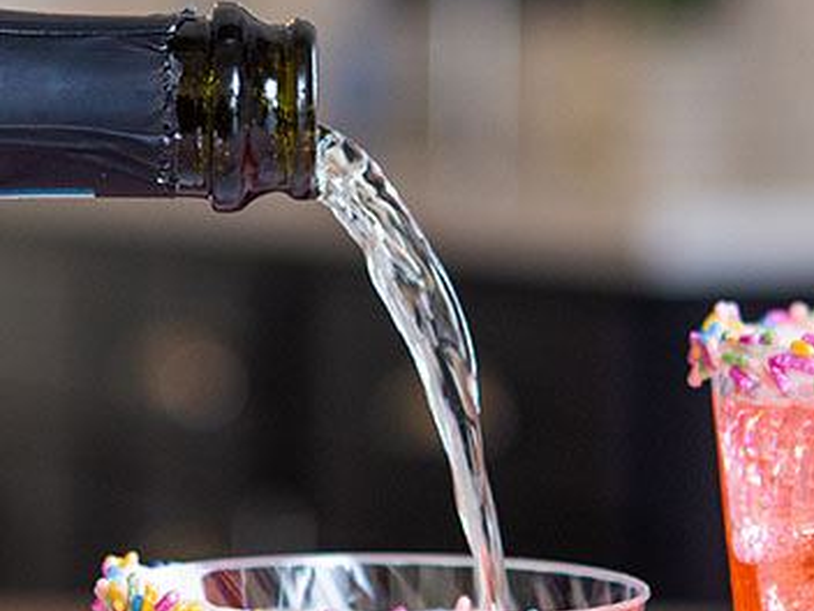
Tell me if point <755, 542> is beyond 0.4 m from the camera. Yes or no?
yes
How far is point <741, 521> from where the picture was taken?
~0.607 m
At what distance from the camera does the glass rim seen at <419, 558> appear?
~0.638 m
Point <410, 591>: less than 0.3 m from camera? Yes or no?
no
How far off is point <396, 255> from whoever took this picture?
~0.620 m
